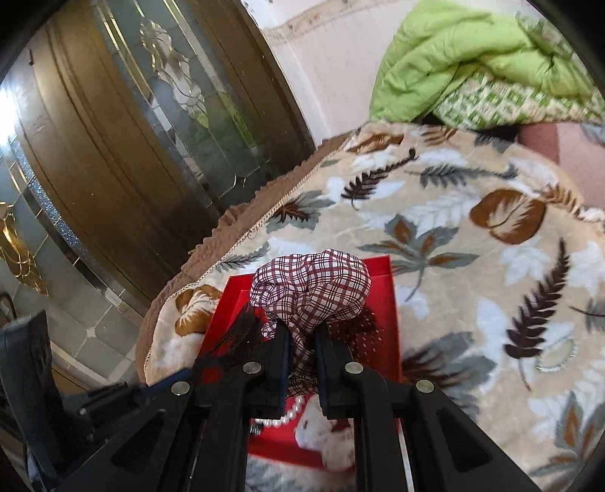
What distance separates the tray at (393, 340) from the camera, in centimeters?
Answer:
20.5
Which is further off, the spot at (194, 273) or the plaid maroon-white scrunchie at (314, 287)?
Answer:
spot at (194, 273)
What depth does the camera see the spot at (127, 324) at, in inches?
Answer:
27.5
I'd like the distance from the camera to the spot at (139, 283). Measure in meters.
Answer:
0.691
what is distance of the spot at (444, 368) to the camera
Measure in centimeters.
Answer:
18.1
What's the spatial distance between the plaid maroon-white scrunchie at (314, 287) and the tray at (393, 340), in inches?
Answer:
5.6
